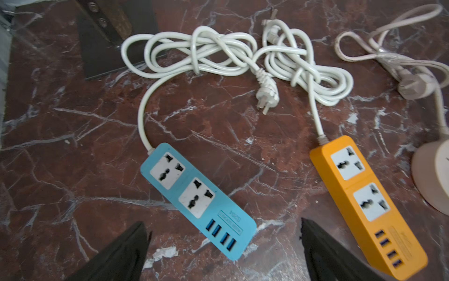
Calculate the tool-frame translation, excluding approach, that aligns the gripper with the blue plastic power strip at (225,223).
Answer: Right 0.2 centimetres, then down 7.9 centimetres.
